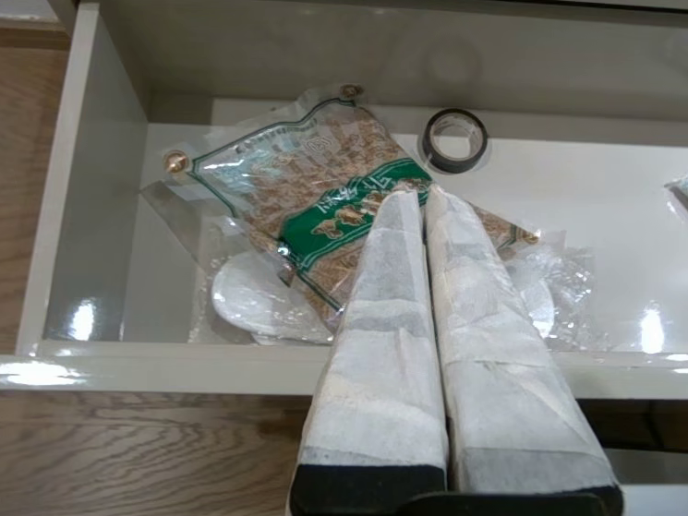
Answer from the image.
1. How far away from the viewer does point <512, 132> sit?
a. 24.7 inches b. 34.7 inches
a. 24.7 inches
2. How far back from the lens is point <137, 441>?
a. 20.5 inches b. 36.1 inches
b. 36.1 inches
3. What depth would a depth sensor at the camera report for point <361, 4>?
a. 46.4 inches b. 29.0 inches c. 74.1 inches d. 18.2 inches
d. 18.2 inches
